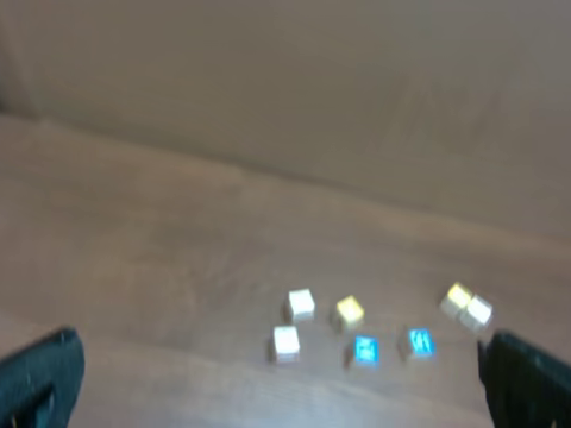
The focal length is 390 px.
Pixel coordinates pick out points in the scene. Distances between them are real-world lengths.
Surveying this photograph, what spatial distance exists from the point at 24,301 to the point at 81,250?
0.097 meters

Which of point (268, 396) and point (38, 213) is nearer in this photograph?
point (268, 396)

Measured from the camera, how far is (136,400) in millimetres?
430

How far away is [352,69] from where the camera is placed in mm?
590

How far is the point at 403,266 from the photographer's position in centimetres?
64.3

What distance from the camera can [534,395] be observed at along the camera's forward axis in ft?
0.253

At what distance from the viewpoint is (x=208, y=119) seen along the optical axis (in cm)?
68.6

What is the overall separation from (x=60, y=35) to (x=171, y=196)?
315 mm

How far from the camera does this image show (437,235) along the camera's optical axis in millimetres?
708

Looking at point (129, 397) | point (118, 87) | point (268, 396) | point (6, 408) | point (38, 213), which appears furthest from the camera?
point (118, 87)

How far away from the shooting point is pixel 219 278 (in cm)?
56.0

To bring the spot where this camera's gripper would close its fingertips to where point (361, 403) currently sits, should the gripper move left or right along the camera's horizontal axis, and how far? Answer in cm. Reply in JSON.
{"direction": "right", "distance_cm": 9.5}

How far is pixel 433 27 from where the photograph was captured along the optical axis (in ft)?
1.752

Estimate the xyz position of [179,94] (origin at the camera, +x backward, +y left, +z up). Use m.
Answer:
(-0.661, 0.183, 0.205)

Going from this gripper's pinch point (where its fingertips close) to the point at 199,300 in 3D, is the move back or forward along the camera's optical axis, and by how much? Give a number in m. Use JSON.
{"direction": "forward", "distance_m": 0.436}

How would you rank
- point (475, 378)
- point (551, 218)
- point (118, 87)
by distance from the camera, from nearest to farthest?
point (475, 378), point (118, 87), point (551, 218)

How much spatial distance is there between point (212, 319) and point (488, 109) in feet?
1.719

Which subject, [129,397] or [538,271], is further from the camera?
[538,271]

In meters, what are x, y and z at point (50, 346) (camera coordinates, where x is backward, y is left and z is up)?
(-0.081, 0.050, -0.028)

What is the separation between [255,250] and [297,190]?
0.168m

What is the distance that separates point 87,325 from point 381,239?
470 mm

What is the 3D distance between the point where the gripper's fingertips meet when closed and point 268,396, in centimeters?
41.0

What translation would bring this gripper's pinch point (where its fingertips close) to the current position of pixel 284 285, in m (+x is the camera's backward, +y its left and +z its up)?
(-0.478, -0.001, -0.073)

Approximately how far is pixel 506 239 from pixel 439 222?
13.3 cm

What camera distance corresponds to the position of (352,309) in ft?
1.741

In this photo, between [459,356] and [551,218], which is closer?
[459,356]

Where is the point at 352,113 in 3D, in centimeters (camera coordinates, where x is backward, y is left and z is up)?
(-64.0, -11.1, 16.6)
